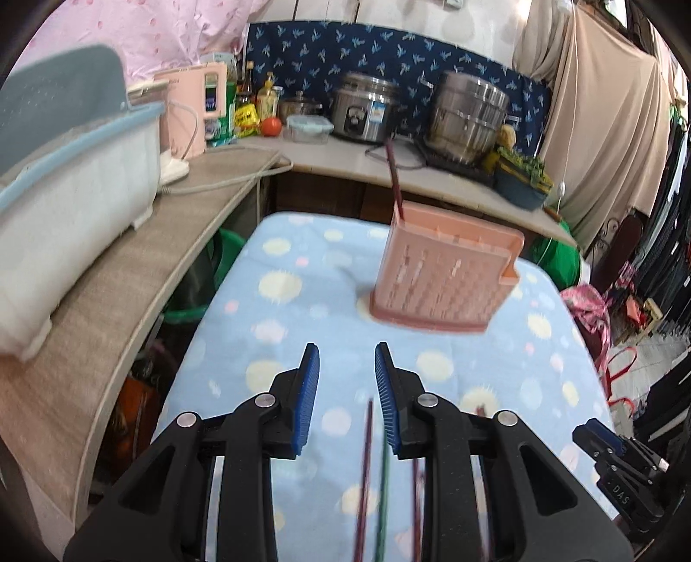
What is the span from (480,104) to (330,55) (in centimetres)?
67.2

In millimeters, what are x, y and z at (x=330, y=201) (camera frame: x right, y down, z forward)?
(-53, -255, 834)

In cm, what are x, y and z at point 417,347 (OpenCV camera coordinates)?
(9.2, 8.7, 33.0)

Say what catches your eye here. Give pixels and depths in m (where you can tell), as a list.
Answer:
- white-and-blue dish bin (65, 173)
- back counter (346, 160): 0.711 m
- pink perforated utensil holder (445, 277): 0.294 m
- wooden counter (108, 277)

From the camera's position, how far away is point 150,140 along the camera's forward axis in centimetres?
25.1

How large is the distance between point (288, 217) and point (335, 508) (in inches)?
19.21

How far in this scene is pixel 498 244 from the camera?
0.32 metres

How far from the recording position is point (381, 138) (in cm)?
88.0

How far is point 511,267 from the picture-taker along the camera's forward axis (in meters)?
0.32

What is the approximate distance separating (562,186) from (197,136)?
127.5cm

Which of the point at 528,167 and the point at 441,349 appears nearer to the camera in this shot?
the point at 441,349

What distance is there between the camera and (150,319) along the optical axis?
0.23 meters

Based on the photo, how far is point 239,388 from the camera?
253 millimetres

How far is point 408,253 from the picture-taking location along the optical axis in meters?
0.28

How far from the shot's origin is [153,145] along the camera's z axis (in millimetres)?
266

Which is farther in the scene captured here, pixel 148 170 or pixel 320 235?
pixel 320 235

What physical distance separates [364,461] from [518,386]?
0.24 metres
